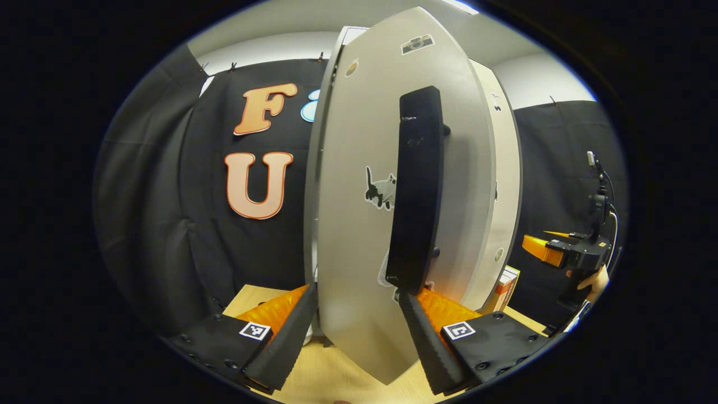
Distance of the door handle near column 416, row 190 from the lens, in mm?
Approx. 110 millimetres
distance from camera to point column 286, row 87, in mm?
Approx. 631 millimetres
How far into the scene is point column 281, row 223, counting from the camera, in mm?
Approx. 668 millimetres
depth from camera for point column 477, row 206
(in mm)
Approx. 100 millimetres
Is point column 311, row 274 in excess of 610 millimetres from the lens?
No
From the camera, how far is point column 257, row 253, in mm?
Approx. 666 millimetres
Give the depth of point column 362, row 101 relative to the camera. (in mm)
Approx. 203 millimetres
